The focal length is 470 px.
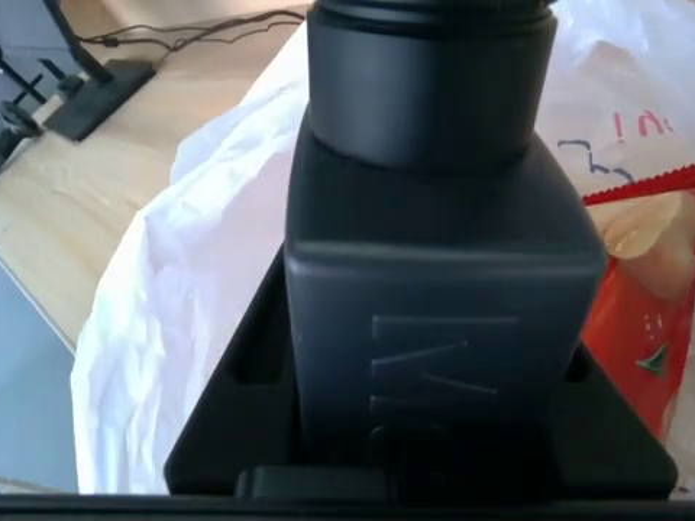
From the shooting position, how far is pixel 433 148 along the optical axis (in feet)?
0.201

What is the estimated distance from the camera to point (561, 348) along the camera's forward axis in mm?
60

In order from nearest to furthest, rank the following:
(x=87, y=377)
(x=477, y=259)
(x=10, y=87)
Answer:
(x=477, y=259)
(x=87, y=377)
(x=10, y=87)

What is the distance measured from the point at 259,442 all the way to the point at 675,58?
187 millimetres

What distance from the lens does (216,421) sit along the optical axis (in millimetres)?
73

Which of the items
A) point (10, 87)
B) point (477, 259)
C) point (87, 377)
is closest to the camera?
point (477, 259)

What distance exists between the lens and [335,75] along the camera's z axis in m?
0.062

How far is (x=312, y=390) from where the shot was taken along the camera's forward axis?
6.6 centimetres

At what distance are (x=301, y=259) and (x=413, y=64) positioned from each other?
27 mm

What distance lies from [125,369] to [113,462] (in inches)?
1.24

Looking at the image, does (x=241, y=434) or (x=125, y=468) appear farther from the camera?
(x=125, y=468)

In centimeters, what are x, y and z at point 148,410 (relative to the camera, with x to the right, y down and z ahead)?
(-7.1, 5.4, 17.1)

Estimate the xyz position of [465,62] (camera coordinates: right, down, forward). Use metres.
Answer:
(0.014, -0.023, 0.055)

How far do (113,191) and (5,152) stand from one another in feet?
1.276

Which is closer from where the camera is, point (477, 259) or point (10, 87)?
point (477, 259)

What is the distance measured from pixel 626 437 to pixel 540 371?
2.2 centimetres

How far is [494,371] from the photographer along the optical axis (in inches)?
2.44

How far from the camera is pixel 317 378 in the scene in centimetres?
6.4

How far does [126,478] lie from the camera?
0.168 meters

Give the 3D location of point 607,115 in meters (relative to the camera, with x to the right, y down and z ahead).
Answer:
(0.115, -0.064, 0.206)

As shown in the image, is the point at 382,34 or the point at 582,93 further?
the point at 582,93

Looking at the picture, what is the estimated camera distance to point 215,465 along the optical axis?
6.7 cm

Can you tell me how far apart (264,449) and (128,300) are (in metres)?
0.116
